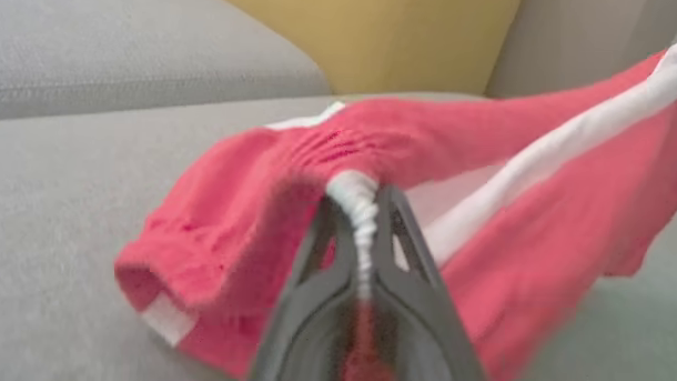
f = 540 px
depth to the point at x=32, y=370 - 20.0 cm
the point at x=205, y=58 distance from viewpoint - 64.8 cm
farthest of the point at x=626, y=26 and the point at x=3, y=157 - The point at x=626, y=26
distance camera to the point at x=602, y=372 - 28.9 cm
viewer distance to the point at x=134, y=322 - 23.0 cm
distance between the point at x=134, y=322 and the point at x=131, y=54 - 43.9 cm
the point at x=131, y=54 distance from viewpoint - 59.3 cm
